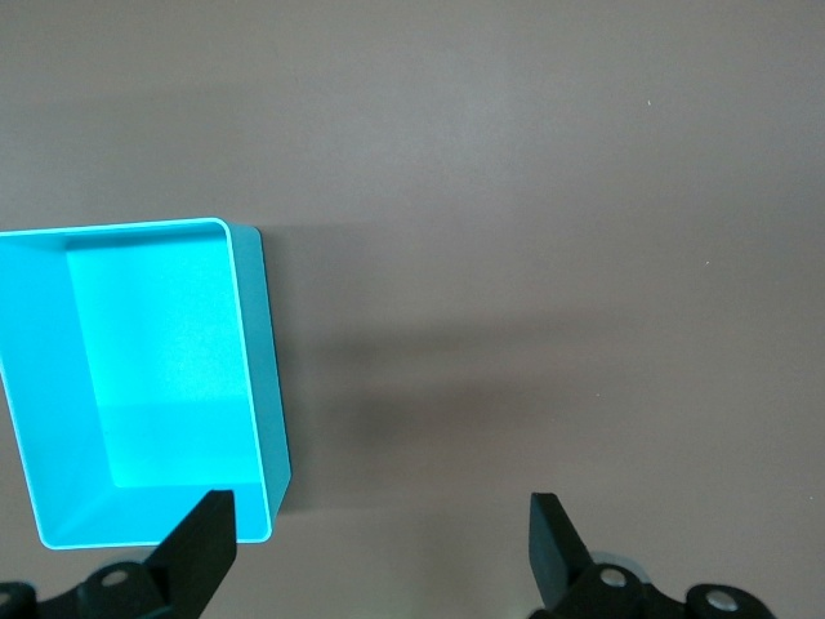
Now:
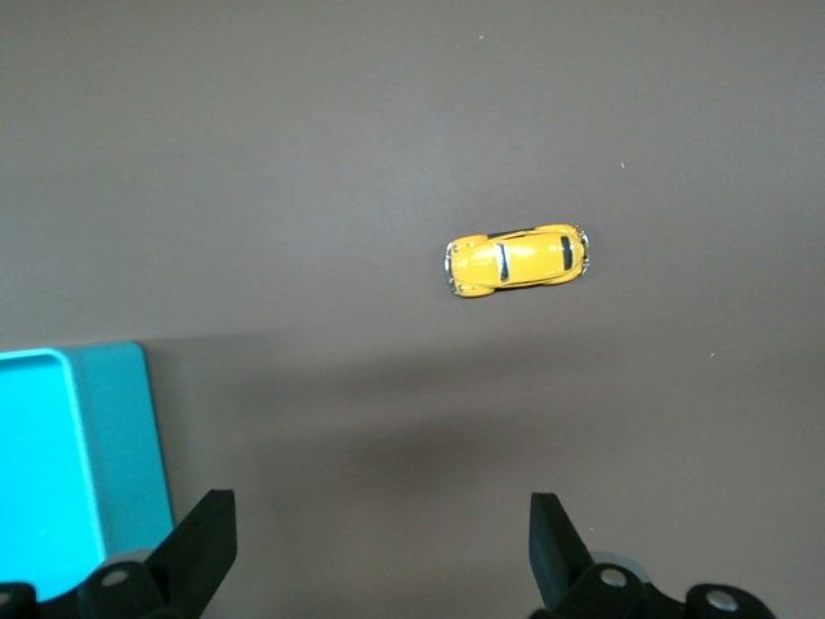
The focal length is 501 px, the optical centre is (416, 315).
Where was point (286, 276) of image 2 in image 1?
[374, 181]
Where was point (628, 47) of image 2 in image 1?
[664, 1]
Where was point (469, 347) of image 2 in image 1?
[513, 246]
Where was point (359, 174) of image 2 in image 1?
[435, 101]
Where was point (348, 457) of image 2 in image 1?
[413, 327]
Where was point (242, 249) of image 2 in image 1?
[341, 158]
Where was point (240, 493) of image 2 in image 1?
[328, 350]
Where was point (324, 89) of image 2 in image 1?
[412, 29]
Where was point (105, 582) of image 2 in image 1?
on the gripper
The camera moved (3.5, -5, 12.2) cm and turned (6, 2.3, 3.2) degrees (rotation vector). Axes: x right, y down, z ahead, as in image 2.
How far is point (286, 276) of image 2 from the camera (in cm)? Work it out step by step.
Same point in image 1: (374, 181)
Lens distortion: small
Without the rotation = (374, 181) rotated by (-6, -2.3, -3.2) degrees = (349, 238)
Parallax in x = 349 - 286 = 63 px
Pixels from centre = 349 - 416 = -67 px
Depth = (focal length · move right - pixels from centre · move ahead) / parallax = (501 · 3.5 - (-67) · 12.2) / 63 = (1753.5 - (-817.4)) / 63 = 2570.9 / 63 = 40.8 cm
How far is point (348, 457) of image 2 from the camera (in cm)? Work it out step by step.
Same point in image 1: (413, 327)
Lens distortion: small
Without the rotation = (413, 327) rotated by (-6, -2.3, -3.2) degrees = (395, 381)
Parallax in y = 381 - 457 = -76 px
Pixels from centre = 381 - 315 = 66 px
Depth = (focal length · move down - pixels from centre · move ahead) / parallax = (501 · (-5) - 66 · 12.2) / (-76) = (-2505 - 805.2) / (-76) = -3310.2 / (-76) = 43.6 cm
